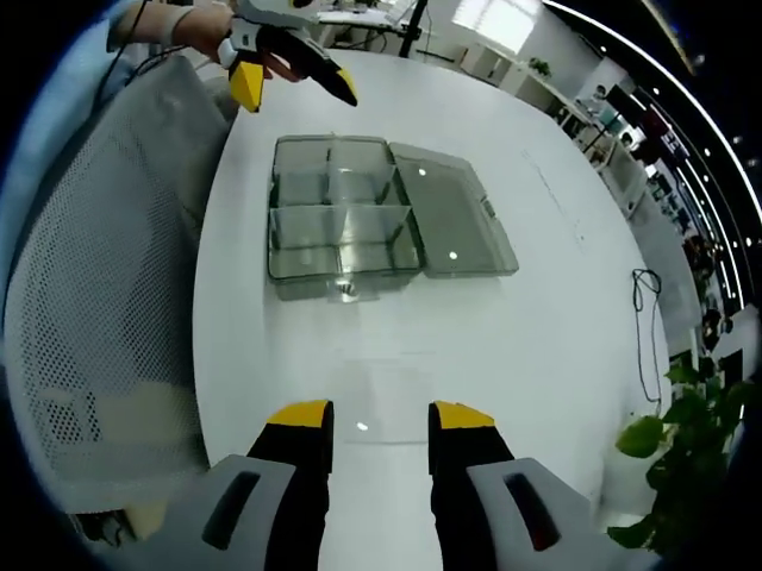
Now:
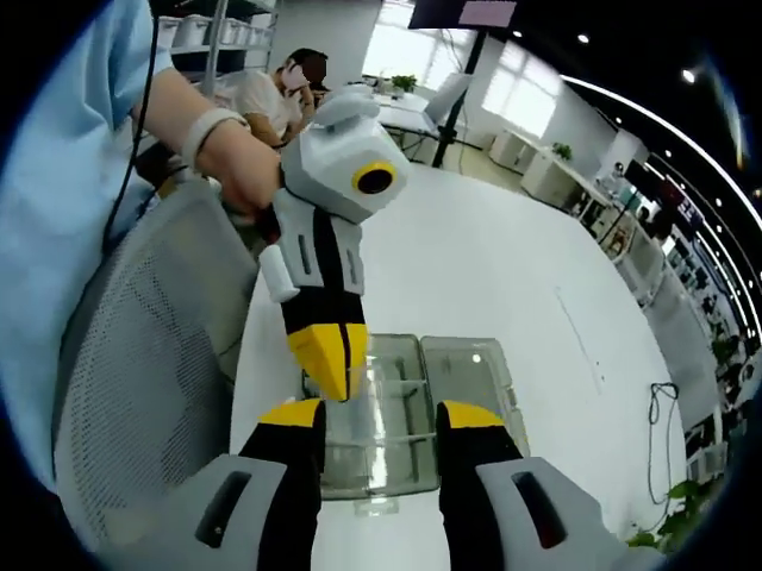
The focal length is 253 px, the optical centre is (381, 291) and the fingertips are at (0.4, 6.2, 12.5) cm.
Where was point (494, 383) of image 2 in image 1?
[468, 197]
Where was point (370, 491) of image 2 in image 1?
[344, 285]
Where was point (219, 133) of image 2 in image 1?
[191, 15]
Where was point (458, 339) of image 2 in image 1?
[430, 152]
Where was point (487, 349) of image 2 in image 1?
[459, 167]
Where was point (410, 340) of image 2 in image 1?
[378, 144]
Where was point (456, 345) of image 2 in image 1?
[428, 158]
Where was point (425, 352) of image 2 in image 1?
[395, 155]
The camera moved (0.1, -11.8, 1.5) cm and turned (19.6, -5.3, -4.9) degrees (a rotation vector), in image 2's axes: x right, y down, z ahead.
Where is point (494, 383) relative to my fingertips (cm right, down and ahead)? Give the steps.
Same point in image 1: (468, 197)
Lens distortion: too large to triangulate
Estimated depth ≈ 26.4 cm
Right of the camera ≈ 13.4 cm
Down from the camera ≈ 11.0 cm
Offset = (right, down, depth) - fingertips = (13.4, 11.0, 26.4) - (0.4, 6.2, 12.5) = (13.0, 4.8, 13.9) cm
Between the fingers? no
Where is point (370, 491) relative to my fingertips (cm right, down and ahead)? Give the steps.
Same point in image 1: (344, 285)
Lens distortion: too large to triangulate
Estimated depth ≈ 16.6 cm
Right of the camera ≈ -0.9 cm
Down from the camera ≈ 17.2 cm
Offset = (right, down, depth) - fingertips = (-0.9, 17.2, 16.6) - (0.4, 6.2, 12.5) = (-1.3, 11.0, 4.1) cm
Between the fingers? no
